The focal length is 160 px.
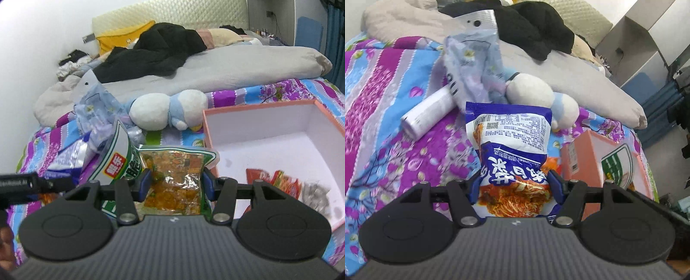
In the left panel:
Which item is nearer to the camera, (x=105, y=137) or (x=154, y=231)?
(x=154, y=231)

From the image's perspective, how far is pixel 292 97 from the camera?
1.651ft

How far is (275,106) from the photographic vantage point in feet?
1.06

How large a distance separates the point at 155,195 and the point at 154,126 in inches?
12.36

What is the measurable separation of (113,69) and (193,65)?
1.243ft

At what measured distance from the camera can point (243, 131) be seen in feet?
1.23

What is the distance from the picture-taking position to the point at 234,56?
2.254ft

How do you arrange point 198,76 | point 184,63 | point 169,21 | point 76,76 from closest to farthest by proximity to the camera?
1. point 198,76
2. point 184,63
3. point 76,76
4. point 169,21

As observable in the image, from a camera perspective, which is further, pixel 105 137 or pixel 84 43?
pixel 84 43

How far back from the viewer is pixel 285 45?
129.6 centimetres

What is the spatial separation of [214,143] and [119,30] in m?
1.65

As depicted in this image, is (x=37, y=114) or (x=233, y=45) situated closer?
(x=37, y=114)

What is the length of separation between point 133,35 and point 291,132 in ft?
5.30

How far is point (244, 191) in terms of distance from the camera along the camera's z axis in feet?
0.27

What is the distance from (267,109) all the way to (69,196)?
0.39 m

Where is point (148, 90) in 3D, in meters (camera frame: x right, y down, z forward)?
(-0.101, -0.167, 0.598)

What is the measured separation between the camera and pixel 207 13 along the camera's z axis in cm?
136.7

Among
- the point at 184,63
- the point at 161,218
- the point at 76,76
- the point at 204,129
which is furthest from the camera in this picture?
the point at 76,76

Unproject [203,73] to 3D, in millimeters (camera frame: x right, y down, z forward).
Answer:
(115, -246, 610)

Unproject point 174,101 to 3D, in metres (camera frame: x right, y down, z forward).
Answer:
(0.000, -0.086, 0.424)

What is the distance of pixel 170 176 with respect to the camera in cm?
13.4

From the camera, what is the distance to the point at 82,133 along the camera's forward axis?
410mm

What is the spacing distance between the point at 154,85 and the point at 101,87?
0.765 feet
